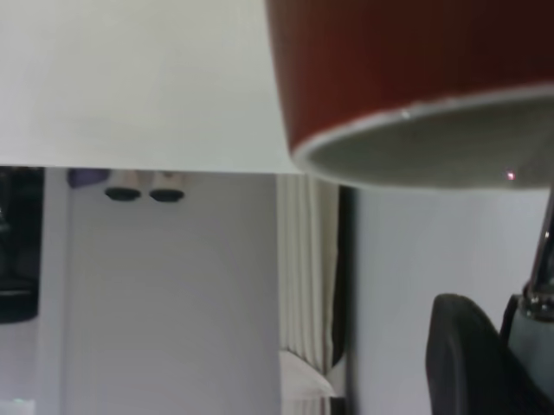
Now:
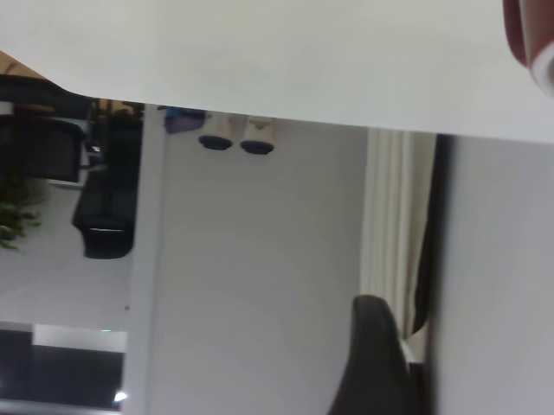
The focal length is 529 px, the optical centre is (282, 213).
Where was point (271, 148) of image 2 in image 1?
[181, 195]
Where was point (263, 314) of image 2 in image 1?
[184, 366]
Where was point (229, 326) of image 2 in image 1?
[148, 383]
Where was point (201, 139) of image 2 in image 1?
[107, 191]
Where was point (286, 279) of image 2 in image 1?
[206, 328]
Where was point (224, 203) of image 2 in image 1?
[136, 255]
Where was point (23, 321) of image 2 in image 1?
out of view
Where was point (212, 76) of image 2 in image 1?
[97, 133]
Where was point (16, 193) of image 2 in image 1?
out of view
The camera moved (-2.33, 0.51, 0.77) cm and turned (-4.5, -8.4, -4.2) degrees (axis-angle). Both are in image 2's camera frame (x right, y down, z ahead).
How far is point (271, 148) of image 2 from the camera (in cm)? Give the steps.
Same point in image 1: (181, 195)
Lens distortion: small
With the camera's turn undone = (181, 195) rotated by (4.5, 8.4, 4.2) degrees = (262, 149)
Shift in x = 262 - 271 = -9 px, too small to triangulate
Depth by eye ≈ 150.3 cm
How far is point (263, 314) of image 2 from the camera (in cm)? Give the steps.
Same point in image 1: (184, 366)
Lens distortion: small
With the camera's turn undone = (184, 366) rotated by (4.5, 8.4, 4.2) degrees = (255, 315)
Shift in x = 255 - 263 = -8 px, too small to triangulate
Depth by eye ≈ 150.6 cm
